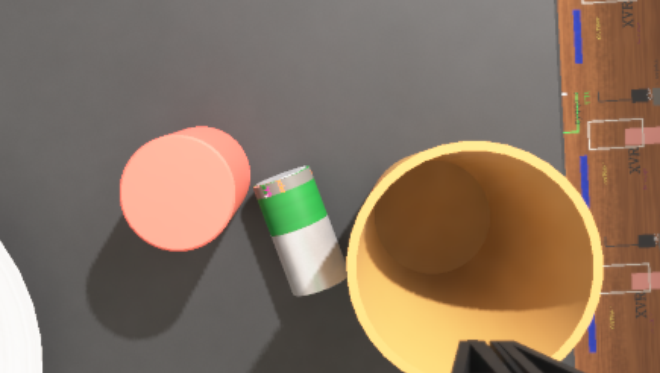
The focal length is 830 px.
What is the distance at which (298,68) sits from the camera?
36.4 cm

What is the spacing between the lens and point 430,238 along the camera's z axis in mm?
370

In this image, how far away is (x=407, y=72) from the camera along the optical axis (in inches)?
14.36

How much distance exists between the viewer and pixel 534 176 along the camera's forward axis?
279 mm

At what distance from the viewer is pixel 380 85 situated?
0.36 metres

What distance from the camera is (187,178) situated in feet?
1.00

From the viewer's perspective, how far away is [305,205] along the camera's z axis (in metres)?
0.35
